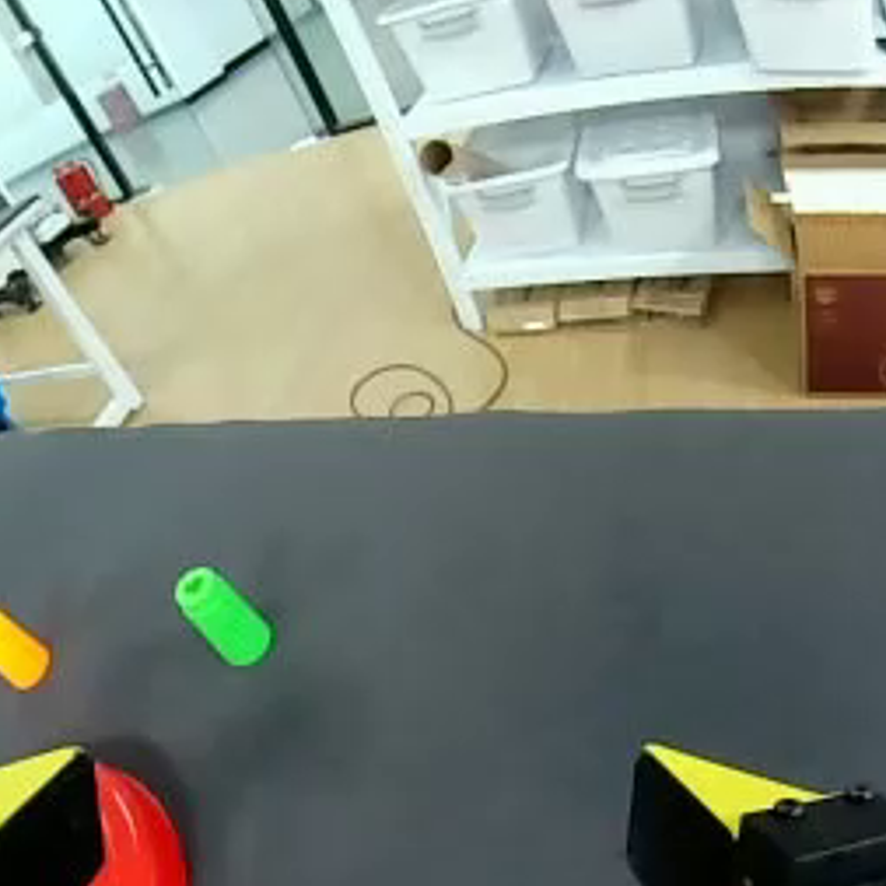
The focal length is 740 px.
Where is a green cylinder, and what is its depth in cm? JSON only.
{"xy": [208, 597], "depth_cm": 34.7}
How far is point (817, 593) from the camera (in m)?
0.28
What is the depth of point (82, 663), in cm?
42.4
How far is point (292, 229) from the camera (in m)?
2.74
